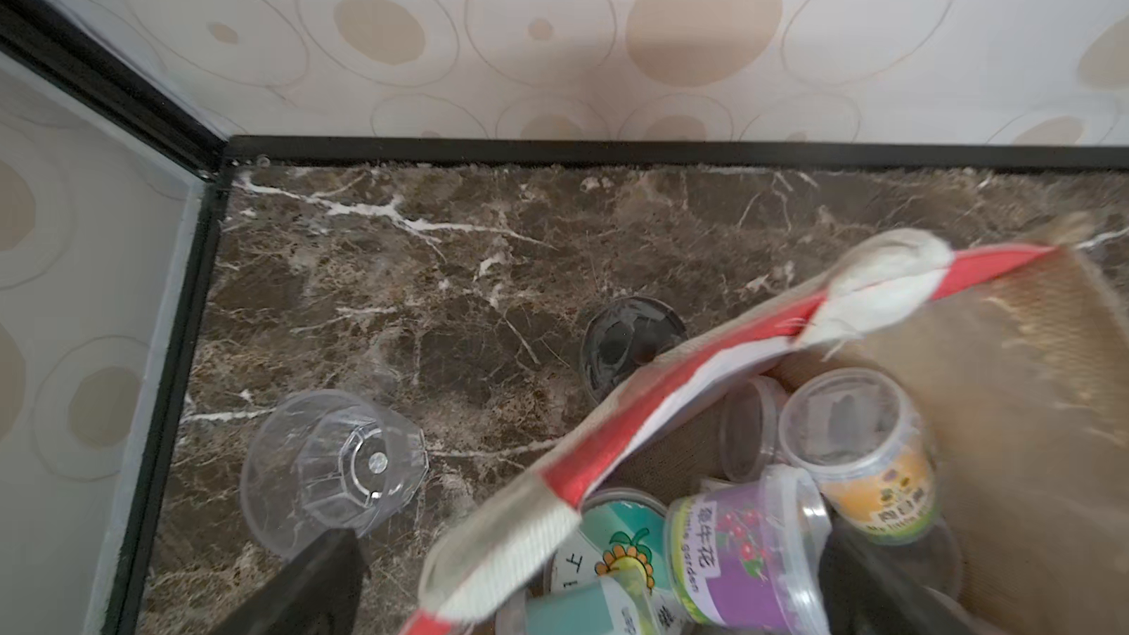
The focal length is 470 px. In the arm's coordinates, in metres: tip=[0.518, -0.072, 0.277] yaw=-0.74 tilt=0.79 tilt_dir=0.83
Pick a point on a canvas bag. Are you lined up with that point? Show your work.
Canvas bag: at (1100, 507)
Going straight down, the gripper lands at: (593, 482)
Error right in the picture ~ 0.174 m
Error up in the picture ~ 0.001 m
Picture right, in the arm's axes = (cos(yaw), sin(yaw)) = (cos(-0.74), sin(-0.74)) = (0.738, -0.674)
Picture up, in the arm's axes = (-sin(yaw), cos(yaw)) = (0.674, 0.738)
Move = error right * picture right + error up * picture up = 0.174 * (0.738, -0.674) + 0.001 * (0.674, 0.738) = (0.129, -0.117) m
Goal = tip + move = (0.518, -0.072) + (0.129, -0.117) = (0.647, -0.189) m
Distance to move = sqrt(0.129**2 + (-0.117)**2) = 0.174 m
Lined up (within 0.02 m)? 0.174 >= 0.02, so no
